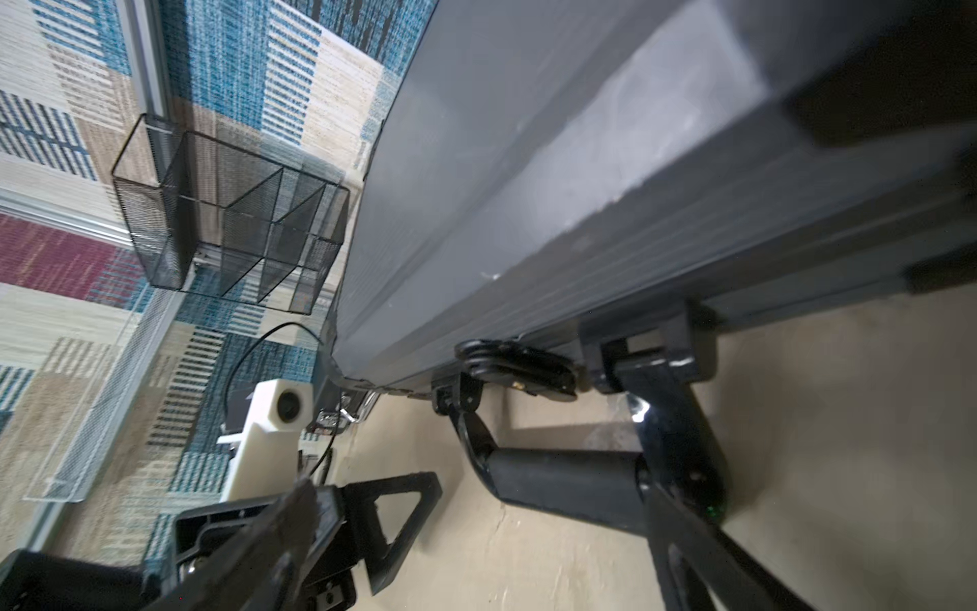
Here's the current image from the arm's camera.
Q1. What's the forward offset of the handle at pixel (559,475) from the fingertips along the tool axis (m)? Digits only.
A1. 0.031

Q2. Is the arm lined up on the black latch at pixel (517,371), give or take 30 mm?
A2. Yes.

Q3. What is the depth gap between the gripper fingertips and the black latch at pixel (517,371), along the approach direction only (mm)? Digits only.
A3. 43

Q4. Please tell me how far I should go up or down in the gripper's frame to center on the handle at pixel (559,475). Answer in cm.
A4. 3.0 down

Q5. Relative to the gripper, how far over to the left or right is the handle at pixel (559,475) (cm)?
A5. 2.9 to the right

